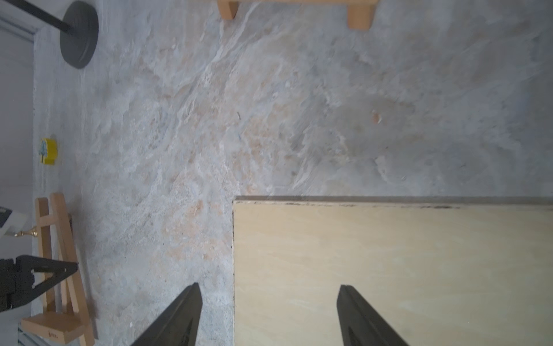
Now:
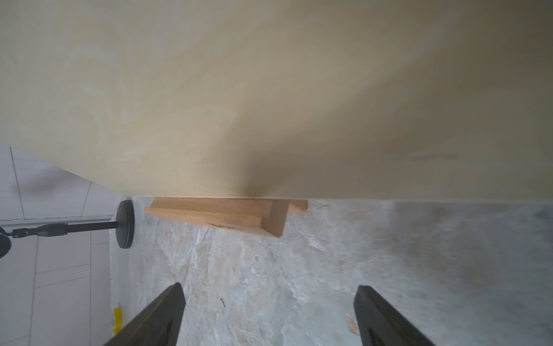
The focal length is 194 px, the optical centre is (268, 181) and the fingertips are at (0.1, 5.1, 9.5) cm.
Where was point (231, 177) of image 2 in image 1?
out of view
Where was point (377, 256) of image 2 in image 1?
[417, 67]
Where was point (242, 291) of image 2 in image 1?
[267, 103]
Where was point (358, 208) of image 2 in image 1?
[418, 30]
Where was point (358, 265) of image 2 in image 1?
[398, 74]
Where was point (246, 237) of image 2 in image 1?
[289, 53]
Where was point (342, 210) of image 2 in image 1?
[402, 31]
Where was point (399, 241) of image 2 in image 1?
[439, 55]
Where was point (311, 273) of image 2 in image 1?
[351, 83]
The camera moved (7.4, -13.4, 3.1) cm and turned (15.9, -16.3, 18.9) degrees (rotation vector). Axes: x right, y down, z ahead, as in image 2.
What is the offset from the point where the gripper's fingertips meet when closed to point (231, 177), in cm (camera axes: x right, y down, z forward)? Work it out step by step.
In image 1: out of view, so can't triangulate
Estimated depth ~ 10.2 cm
Right of the camera = (x - centre x) * depth / focal length = (231 - 268) * 10.2 / 194 = -1.9 cm
Down from the camera = (y - centre y) * depth / focal length = (177 - 181) * 10.2 / 194 = -0.2 cm
Offset = (right, down, depth) - fingertips = (-1.9, -0.2, 10.2) - (0.1, 5.1, 9.5) = (-2.0, -5.3, 0.7) cm
Would the fingertips close on that exact spot? no
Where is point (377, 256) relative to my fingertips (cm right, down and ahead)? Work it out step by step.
In image 1: (417, 67)
Lens distortion: small
Without the rotation = (417, 67) rotated by (-15.9, 16.3, -18.9) degrees = (445, 59)
Shift in y = 59 - 256 = -197 px
Pixels from centre = 59 - 181 = -122 px
Depth = (focal length * move down - pixels from centre * move ahead) / shift = (194 * (-13.4) - (-122) * 3.1) / (-197) = (-2599.6 - (-378.2)) / (-197) = -2221.4 / (-197) = 11.3 cm
Right of the camera ~ 6.4 cm
Down from the camera ~ 4.0 cm
Offset = (right, down, depth) - fingertips = (6.4, 4.0, 11.3) - (0.1, 5.1, 9.5) = (6.3, -1.1, 1.8) cm
Would the fingertips close on that exact spot? no
